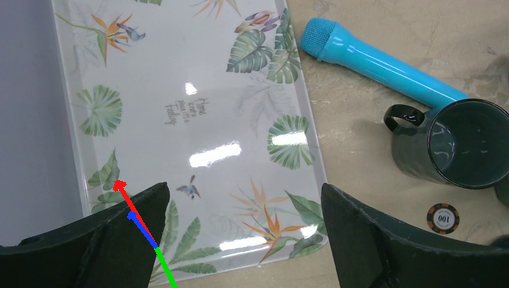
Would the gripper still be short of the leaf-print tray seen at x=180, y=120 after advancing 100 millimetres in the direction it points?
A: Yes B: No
A: Yes
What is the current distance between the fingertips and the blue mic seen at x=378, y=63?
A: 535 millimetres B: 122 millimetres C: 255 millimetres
C: 255 millimetres
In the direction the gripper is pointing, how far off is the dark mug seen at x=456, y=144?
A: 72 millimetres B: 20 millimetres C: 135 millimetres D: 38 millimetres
C: 135 millimetres
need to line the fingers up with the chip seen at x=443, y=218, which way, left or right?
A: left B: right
B: right
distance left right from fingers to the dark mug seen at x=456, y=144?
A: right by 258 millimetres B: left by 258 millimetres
A: right by 258 millimetres
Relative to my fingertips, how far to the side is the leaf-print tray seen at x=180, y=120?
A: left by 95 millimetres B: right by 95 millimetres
A: left by 95 millimetres
